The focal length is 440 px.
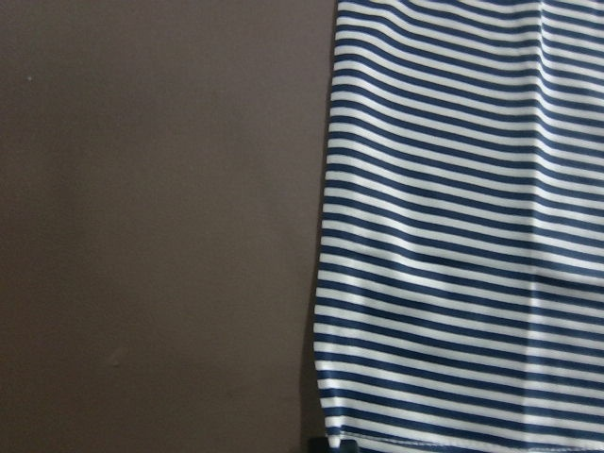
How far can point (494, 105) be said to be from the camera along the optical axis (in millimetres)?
191

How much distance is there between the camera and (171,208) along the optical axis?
169mm

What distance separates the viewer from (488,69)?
19.2cm

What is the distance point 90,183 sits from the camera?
0.548ft

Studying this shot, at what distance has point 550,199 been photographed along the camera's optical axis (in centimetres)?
18.7

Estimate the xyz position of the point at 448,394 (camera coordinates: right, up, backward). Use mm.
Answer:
(56, -64, -169)

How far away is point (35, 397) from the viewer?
157 millimetres

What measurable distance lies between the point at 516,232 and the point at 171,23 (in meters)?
0.165

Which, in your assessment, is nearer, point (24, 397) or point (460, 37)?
point (24, 397)

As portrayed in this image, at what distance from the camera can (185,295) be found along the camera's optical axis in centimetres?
16.6

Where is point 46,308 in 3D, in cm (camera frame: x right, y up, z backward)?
(-9.4, -2.9, -16.1)

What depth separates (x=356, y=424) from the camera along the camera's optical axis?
0.536ft

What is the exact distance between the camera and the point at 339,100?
0.179 meters

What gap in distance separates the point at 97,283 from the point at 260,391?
0.073 m

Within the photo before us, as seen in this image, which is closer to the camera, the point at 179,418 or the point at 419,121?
the point at 179,418

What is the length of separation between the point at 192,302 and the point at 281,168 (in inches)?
2.45

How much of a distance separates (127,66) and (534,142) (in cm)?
17.2

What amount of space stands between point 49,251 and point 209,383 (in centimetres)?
7.7

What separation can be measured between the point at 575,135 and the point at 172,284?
182 mm

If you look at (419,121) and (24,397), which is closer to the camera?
(24,397)

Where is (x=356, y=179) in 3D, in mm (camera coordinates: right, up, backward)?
(22, 20, -176)
